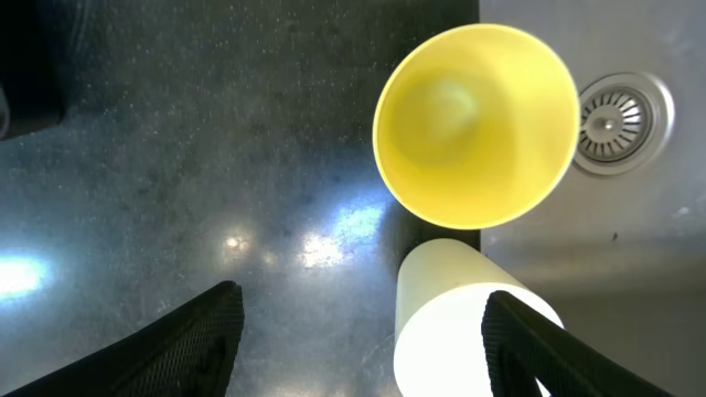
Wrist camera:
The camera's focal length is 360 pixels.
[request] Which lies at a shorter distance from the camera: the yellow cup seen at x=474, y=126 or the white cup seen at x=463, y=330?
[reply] white cup
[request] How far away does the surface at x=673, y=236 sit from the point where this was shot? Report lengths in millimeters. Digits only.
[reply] 235
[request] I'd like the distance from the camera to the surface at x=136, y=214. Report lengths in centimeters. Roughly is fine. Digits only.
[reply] 22
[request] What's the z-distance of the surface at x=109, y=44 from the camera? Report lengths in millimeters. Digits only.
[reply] 196
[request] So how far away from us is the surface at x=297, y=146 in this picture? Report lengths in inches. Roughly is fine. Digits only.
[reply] 8
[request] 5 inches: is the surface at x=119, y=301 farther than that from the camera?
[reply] yes
